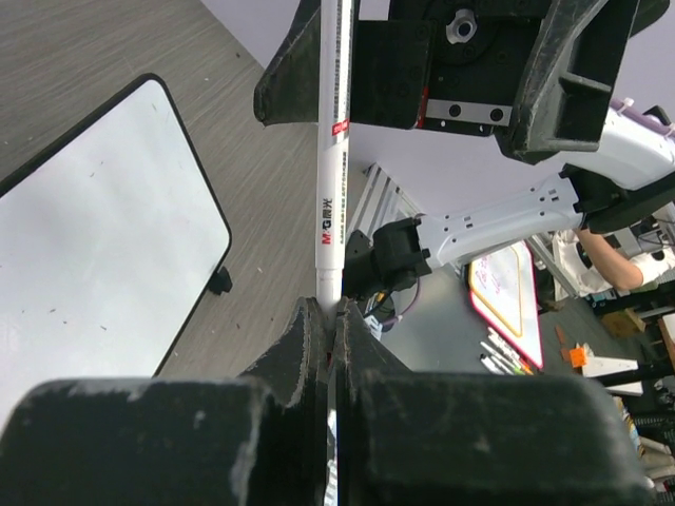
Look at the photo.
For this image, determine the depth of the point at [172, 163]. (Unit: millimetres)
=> About 385mm from the camera.
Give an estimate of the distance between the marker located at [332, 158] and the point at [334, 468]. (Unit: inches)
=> 18.4in
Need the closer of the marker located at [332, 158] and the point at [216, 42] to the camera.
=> The marker located at [332, 158] is nearer the lens.
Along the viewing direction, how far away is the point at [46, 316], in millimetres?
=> That's 273mm.
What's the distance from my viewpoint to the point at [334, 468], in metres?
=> Maybe 0.500m.
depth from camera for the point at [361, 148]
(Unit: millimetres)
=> The camera is 850mm from the point at [361, 148].
